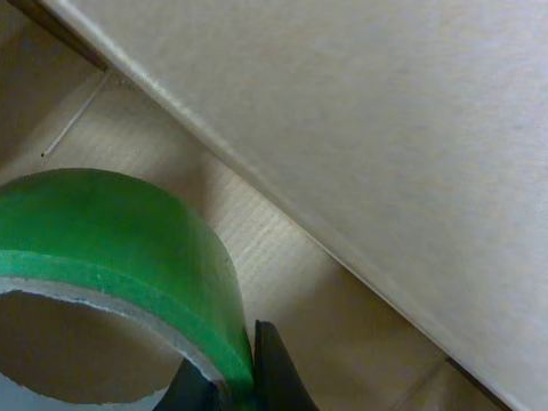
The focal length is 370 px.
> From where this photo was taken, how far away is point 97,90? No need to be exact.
Around 14 cm.
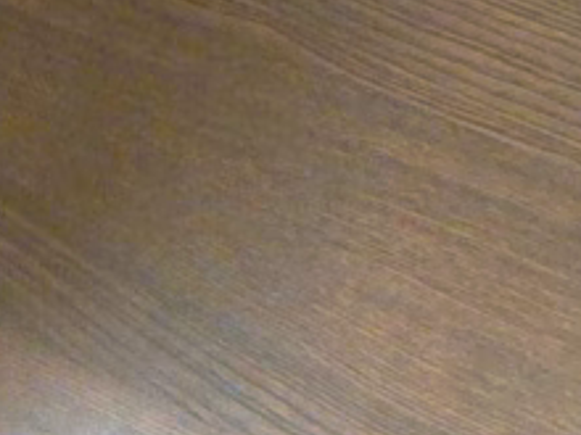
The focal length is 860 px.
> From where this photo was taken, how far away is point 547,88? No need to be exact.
Around 35 cm.
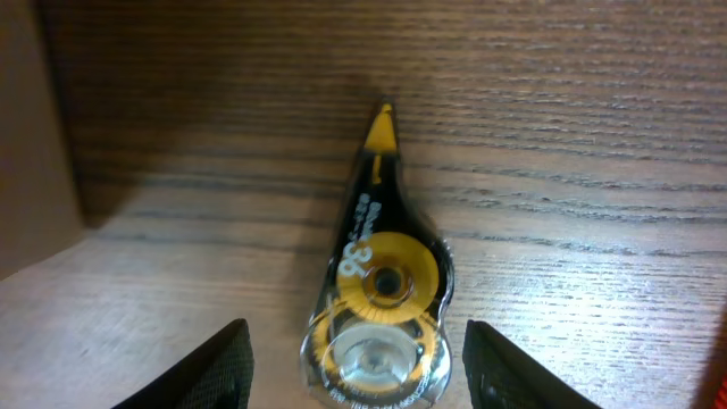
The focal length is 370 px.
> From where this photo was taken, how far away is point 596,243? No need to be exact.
Around 11 cm.
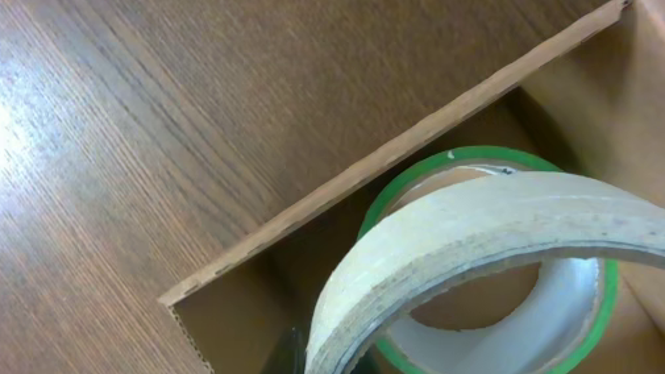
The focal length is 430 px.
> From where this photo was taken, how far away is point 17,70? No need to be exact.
Around 22 cm.
